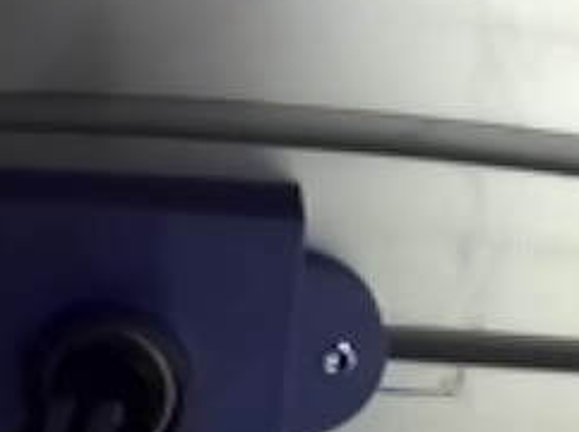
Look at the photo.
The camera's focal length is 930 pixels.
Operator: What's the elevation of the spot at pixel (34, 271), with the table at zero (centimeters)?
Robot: about 2.5 cm
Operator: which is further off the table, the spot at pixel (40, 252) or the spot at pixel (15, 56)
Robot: the spot at pixel (40, 252)
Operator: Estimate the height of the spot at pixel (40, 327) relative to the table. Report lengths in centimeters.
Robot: about 2.5 cm
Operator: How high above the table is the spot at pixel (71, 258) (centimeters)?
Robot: about 2.5 cm
